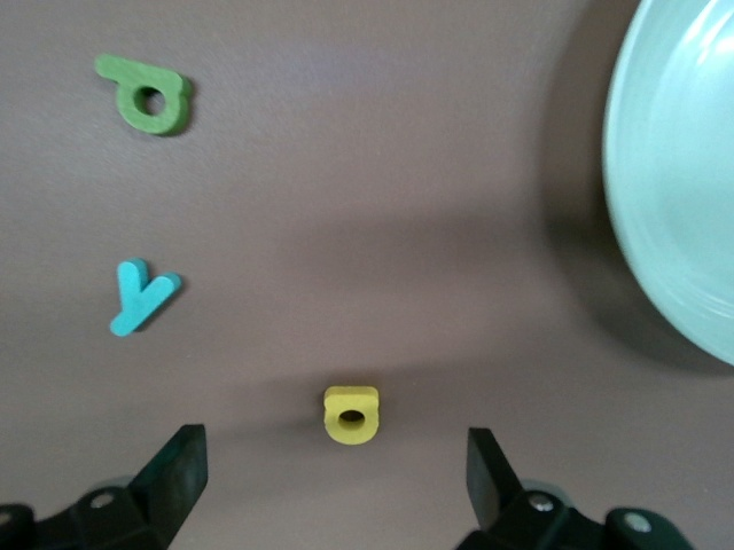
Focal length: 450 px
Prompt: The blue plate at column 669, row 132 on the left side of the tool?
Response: no

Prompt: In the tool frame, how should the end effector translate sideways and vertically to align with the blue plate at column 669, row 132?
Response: 12.7 centimeters to the right, 11.4 centimeters up

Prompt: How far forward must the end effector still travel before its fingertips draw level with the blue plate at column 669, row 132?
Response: 1.8 centimeters

